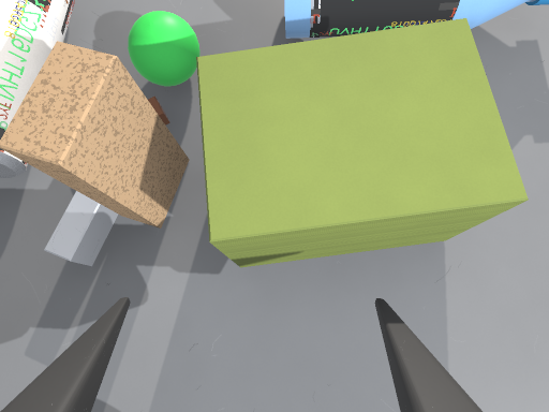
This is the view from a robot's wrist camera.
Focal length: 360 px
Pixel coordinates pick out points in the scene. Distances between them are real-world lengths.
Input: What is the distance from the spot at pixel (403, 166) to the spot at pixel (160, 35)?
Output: 155 mm
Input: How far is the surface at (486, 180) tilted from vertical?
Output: 90 deg
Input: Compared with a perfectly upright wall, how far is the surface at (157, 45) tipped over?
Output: 56 deg
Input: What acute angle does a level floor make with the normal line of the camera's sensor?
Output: 73 deg
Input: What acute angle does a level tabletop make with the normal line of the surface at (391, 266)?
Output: 90 deg
